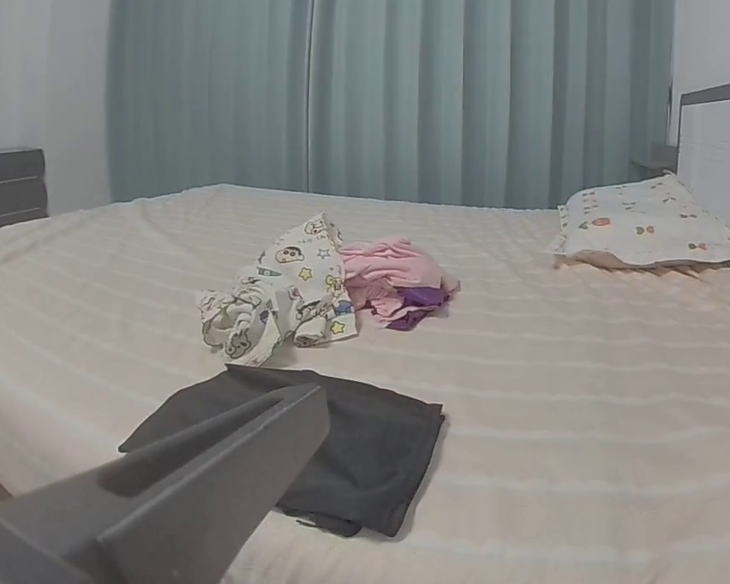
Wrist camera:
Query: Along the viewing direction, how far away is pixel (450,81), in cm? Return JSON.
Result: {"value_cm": 178.3}
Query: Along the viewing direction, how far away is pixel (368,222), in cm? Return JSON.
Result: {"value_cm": 142.8}
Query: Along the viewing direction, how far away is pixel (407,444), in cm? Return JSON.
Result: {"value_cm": 45.7}
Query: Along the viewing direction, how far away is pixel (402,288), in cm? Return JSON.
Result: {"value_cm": 77.2}
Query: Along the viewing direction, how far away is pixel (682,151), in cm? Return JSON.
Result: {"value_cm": 116.7}
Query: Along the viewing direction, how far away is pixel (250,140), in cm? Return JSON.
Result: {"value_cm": 232.3}
